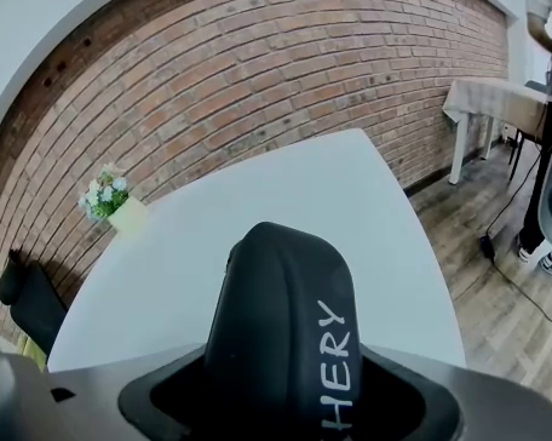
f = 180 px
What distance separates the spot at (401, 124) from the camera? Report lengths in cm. 85.4 cm
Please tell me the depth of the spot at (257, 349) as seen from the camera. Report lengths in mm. 70 mm
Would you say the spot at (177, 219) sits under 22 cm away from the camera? no
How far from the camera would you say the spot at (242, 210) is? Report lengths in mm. 274 mm
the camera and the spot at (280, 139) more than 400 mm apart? yes
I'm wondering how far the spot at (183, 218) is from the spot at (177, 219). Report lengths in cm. 2.2 cm
